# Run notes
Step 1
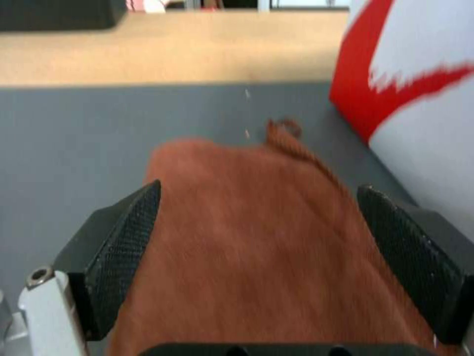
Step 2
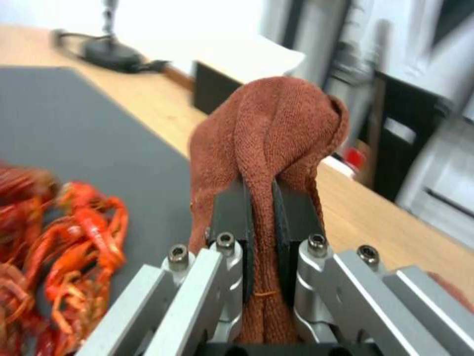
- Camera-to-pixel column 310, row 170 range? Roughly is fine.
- 13 cm
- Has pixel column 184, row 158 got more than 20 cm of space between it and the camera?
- yep
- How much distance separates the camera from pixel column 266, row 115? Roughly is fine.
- 14 cm
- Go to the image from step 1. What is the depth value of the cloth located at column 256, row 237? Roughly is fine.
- 16 cm
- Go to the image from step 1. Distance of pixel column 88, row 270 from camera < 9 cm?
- yep
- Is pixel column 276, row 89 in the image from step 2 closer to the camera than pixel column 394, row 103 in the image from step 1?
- yep
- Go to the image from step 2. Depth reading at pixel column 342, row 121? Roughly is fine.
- 13 cm
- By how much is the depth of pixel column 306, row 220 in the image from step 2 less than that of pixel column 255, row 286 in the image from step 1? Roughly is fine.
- 4 cm
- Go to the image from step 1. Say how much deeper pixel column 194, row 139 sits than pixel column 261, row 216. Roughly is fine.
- 4 cm
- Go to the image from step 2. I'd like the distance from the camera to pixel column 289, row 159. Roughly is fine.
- 13 cm
